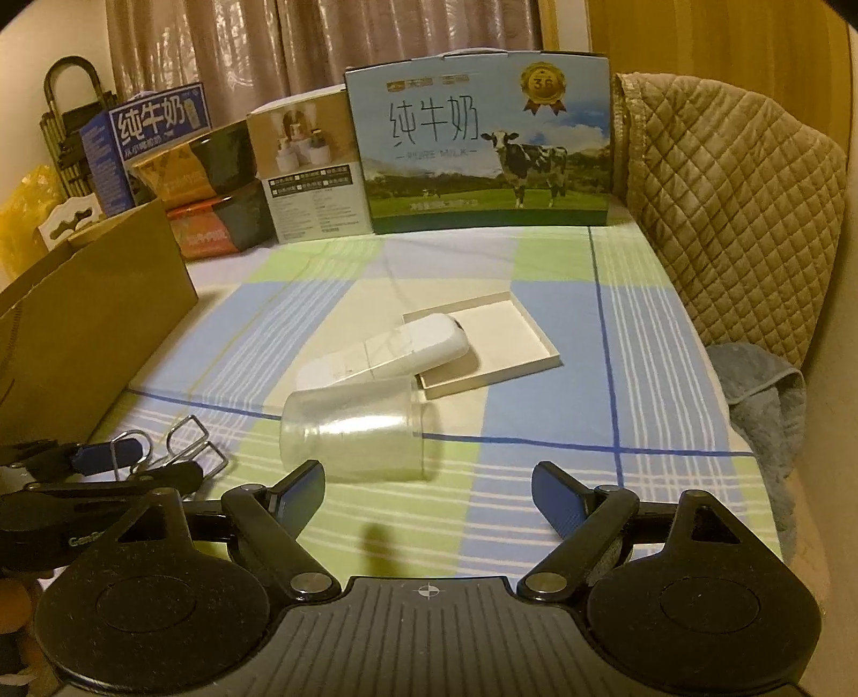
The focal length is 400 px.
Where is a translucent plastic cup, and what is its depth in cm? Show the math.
Location: (364, 429)
Edge pixels: (280, 433), (422, 428)
Span in pixels = sqrt((422 - 280)**2 + (433 - 428)**2) = 142 px
Actual span ~ 7.4 cm
Distance from the camera = focal length * actual span / span in pixels = 400 * 7.4 / 142 = 20.8 cm
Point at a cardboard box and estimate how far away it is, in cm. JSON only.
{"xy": [84, 318], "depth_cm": 24.1}
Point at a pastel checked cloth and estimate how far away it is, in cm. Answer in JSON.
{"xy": [633, 410], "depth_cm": 21.3}
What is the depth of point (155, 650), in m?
0.035
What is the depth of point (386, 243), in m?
0.424
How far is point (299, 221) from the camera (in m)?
0.458
